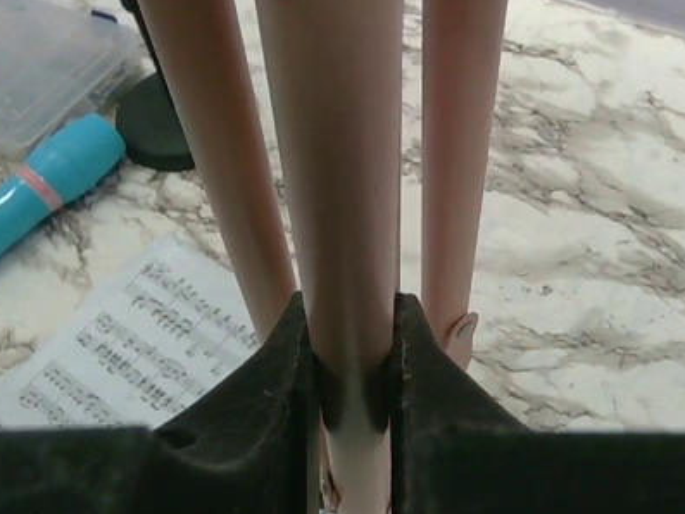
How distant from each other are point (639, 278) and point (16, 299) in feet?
1.32

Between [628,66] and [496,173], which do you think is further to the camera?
[628,66]

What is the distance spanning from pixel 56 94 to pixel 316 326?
474 millimetres

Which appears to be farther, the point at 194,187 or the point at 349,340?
the point at 194,187

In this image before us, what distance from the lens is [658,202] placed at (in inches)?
17.53

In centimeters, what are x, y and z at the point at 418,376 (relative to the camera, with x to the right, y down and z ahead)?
(1.1, 1.7, 9.6)

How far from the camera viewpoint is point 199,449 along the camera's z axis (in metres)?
0.07

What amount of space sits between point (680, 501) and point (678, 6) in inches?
24.50

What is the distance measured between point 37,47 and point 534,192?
1.347 ft

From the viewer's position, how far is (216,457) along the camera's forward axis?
0.221 ft

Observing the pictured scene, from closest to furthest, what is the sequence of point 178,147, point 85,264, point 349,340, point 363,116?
point 363,116
point 349,340
point 85,264
point 178,147

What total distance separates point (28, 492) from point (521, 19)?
60.8 centimetres

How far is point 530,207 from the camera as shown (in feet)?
1.50

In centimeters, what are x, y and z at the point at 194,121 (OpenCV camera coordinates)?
(-2.5, -2.3, 11.6)

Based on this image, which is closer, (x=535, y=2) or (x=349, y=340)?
(x=349, y=340)

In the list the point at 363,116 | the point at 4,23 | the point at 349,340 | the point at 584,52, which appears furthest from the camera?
the point at 4,23

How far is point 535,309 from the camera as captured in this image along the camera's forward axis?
0.41 metres

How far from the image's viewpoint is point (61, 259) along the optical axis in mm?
475

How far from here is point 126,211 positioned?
494 millimetres

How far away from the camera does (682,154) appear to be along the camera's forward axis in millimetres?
467

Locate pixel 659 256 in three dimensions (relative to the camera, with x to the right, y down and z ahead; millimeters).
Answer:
(205, 0, 422)

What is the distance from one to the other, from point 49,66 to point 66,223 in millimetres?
137

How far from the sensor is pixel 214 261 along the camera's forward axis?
0.46m
